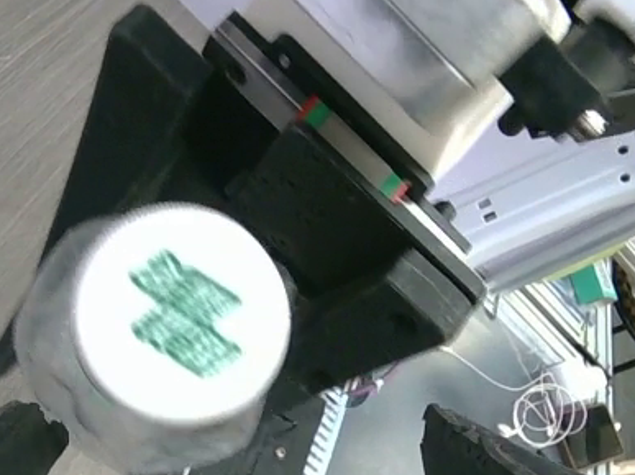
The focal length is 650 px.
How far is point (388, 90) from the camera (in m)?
0.097
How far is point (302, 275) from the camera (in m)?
0.184
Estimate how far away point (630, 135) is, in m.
0.416
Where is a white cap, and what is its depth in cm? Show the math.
Location: (184, 313)
Opposite edges: (181, 203), (181, 425)
Size in pixels = 425 - 203 = 222 px
True size ~ 3.0 cm
Depth = focal length * true size / size in pixels = 650 * 3.0 / 222 = 8.8 cm
